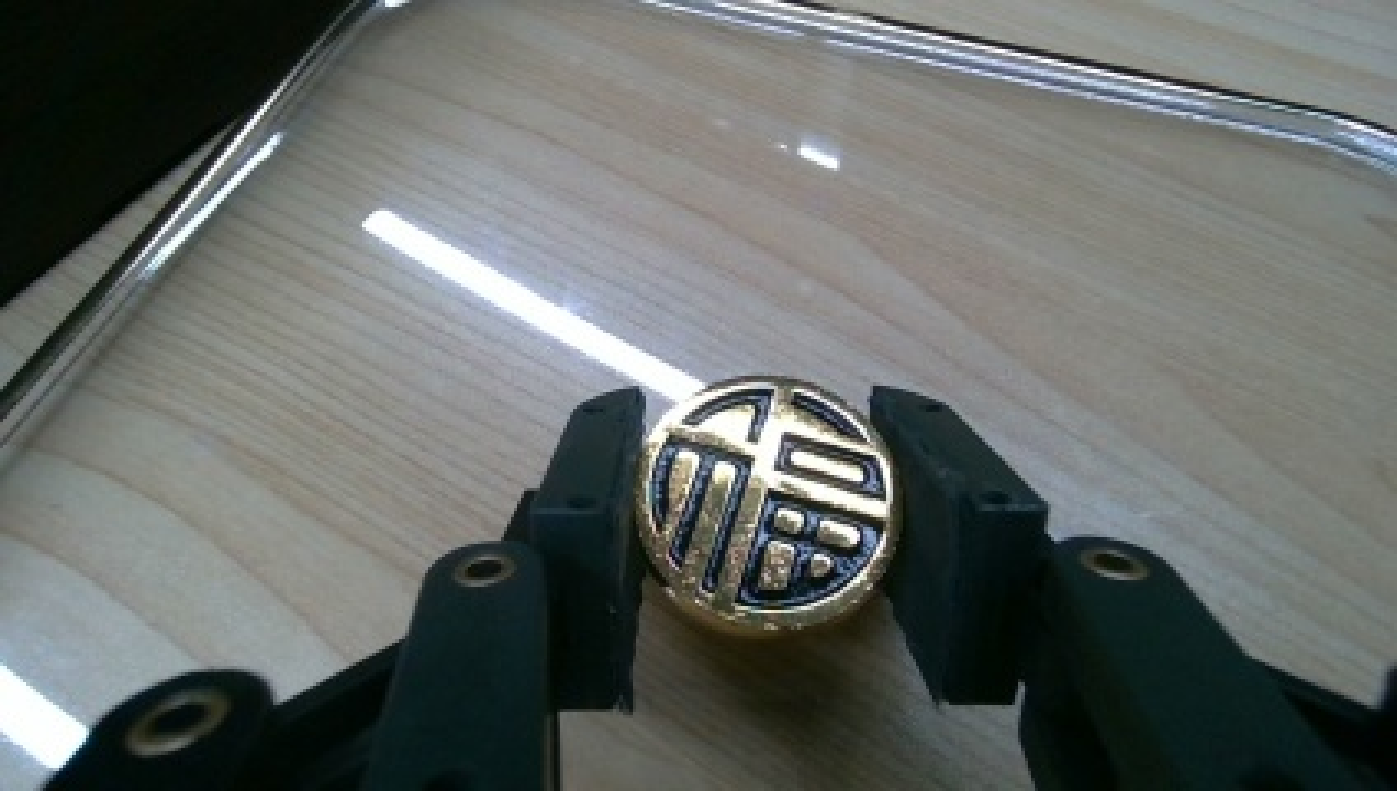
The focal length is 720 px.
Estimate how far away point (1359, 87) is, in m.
0.160
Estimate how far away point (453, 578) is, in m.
0.064
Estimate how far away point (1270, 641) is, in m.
0.107
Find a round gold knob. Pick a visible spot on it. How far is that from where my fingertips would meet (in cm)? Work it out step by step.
Where the fingertips would meet: pixel (753, 437), depth ≈ 11.2 cm
Round gold knob: pixel (766, 502), depth ≈ 8.2 cm
Ahead = object depth - fingertip depth = 8.2 - 11.2 = -3.0 cm
Right of the fingertips ≈ -0.1 cm
Down from the fingertips ≈ 0.6 cm
Distance = sqrt(ahead^2 + right^2 + down^2) = sqrt((-3.0)^2 + (-0.1)^2 + 0.6^2) = 3.1 cm
